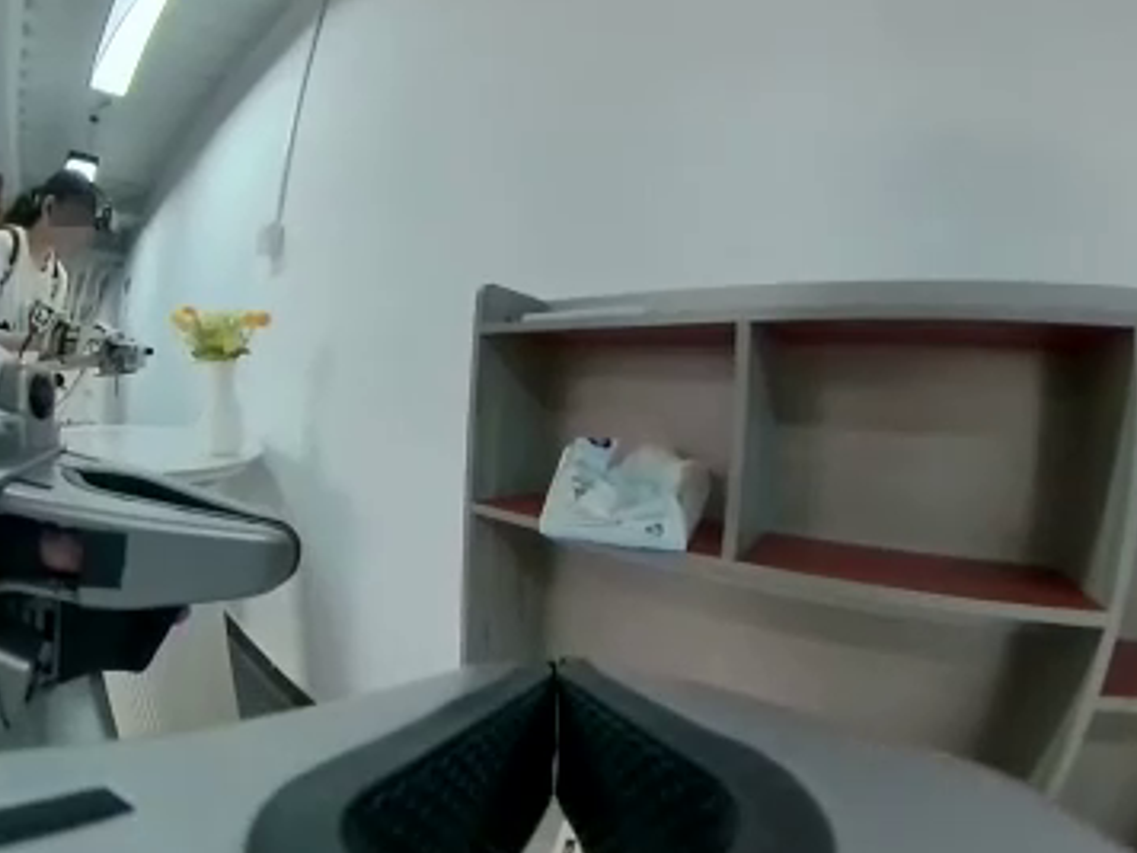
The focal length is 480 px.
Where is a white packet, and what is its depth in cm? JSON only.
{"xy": [621, 493], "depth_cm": 45.4}
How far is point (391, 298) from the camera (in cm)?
88.9
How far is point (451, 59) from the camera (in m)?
0.808
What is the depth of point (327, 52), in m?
1.149
